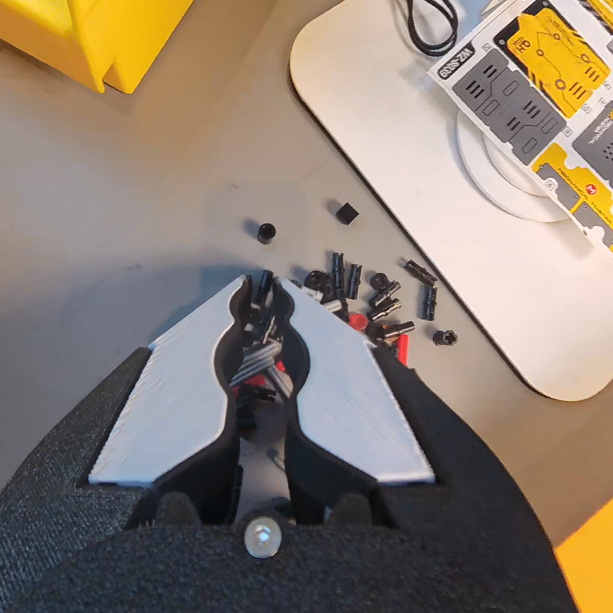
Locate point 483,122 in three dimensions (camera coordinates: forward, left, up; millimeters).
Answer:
(178, -83, 88)

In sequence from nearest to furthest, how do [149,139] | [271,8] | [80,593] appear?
[80,593]
[149,139]
[271,8]

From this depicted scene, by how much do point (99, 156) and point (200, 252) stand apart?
6.2 cm

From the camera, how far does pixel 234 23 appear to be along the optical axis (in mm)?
169

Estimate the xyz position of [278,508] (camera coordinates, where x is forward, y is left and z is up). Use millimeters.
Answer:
(144, 12, -85)

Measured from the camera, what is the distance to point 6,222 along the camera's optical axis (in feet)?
0.44

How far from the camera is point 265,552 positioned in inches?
1.99

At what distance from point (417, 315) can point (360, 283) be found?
31 millimetres

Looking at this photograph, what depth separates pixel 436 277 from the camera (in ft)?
0.58

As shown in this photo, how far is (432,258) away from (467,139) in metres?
0.06

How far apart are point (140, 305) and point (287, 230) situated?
0.244 feet

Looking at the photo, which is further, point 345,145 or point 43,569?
point 345,145

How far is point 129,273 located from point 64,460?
0.322ft

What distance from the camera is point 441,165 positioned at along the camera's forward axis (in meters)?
0.18

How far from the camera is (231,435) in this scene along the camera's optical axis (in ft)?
0.23

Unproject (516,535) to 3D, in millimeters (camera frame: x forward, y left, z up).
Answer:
(59, -33, -37)

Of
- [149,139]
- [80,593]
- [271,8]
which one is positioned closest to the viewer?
[80,593]

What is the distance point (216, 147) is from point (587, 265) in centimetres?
19.2

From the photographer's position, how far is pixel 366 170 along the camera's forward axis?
17.0 centimetres

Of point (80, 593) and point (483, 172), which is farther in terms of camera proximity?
point (483, 172)

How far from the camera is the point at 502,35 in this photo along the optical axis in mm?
187

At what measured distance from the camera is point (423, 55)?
185 mm

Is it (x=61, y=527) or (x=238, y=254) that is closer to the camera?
(x=61, y=527)
